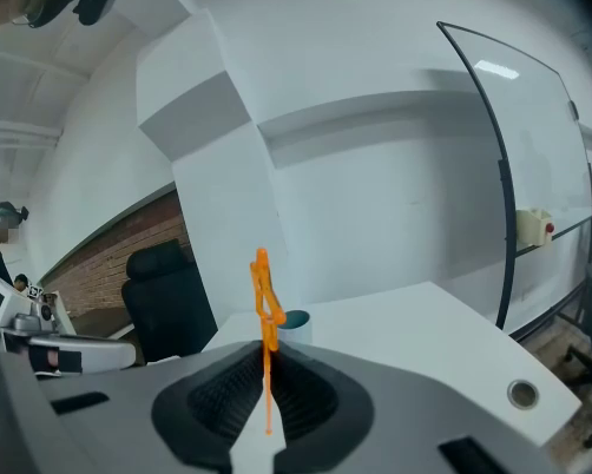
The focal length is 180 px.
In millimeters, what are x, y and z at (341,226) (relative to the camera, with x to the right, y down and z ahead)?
(200, -45, 788)

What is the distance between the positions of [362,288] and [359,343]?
45.4 cm

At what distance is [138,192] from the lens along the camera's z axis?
2.427 ft

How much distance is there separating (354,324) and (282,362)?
45.5 centimetres

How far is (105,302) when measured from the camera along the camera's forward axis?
1065mm

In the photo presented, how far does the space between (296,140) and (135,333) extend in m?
1.45

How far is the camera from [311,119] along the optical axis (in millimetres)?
695

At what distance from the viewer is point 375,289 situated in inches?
31.65

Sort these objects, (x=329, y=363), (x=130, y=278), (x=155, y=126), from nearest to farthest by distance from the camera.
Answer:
(x=329, y=363) < (x=155, y=126) < (x=130, y=278)

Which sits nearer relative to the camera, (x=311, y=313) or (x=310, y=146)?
(x=311, y=313)

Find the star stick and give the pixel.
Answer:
(265, 300)

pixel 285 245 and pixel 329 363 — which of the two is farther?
pixel 285 245

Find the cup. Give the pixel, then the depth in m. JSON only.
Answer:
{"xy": [294, 322], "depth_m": 0.379}

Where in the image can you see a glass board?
[527,191]

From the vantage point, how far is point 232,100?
52.2 cm

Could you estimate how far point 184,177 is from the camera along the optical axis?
0.65m

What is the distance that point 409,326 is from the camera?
0.40 metres

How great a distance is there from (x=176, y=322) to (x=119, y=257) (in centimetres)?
86.6

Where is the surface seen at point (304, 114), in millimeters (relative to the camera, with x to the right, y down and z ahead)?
(47, -480, 644)

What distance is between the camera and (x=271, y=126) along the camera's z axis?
2.190 feet
